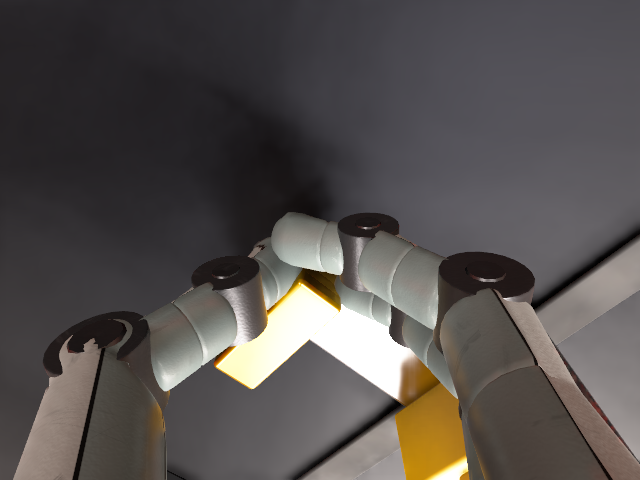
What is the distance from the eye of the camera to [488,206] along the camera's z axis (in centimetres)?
16.1

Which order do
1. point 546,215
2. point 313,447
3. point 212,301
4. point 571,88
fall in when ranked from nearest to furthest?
point 212,301
point 571,88
point 546,215
point 313,447

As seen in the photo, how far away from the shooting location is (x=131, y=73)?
0.141m

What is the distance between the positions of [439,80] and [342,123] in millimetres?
38

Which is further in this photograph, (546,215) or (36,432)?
(546,215)

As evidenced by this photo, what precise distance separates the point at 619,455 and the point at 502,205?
0.130 m

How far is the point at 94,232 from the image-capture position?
170 millimetres

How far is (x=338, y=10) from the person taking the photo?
131mm

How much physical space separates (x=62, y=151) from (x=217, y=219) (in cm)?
6.6

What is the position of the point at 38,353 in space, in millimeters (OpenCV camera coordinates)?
(-147, 59, 202)

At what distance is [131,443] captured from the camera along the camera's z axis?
2.40 inches

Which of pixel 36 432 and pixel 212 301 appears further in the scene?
pixel 212 301

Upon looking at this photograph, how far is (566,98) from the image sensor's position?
0.466ft

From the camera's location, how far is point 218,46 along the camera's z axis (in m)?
0.137

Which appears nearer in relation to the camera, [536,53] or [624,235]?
[536,53]

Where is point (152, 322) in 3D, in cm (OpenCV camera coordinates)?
(-3.7, 1.8, 8.6)

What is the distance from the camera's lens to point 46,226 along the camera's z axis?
6.67 inches

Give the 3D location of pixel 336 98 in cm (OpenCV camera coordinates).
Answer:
(0.6, -5.2, 14.4)

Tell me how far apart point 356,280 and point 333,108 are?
0.075 m

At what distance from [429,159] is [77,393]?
134 mm

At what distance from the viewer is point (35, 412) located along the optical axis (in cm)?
22.1

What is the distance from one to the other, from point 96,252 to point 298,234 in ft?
0.386

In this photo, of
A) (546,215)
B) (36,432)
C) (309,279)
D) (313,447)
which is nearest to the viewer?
(36,432)
